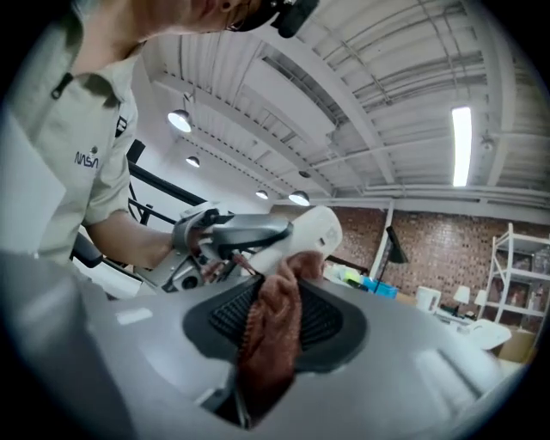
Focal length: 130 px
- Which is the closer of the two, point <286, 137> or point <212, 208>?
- Of point <286, 137> and point <212, 208>, the shallower in depth is point <212, 208>.
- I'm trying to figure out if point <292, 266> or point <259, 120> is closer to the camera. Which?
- Comparing point <292, 266> and point <259, 120>, the smaller distance from the camera belongs to point <292, 266>.
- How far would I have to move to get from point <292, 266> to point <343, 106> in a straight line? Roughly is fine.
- Point <292, 266> and point <343, 106> are 2.0 m apart.
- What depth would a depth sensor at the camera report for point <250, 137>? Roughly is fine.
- Measured from the camera, point <250, 137> is 3.1 m away.
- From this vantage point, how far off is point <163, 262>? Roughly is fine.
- Looking through the camera, point <163, 262> is about 0.1 m away.
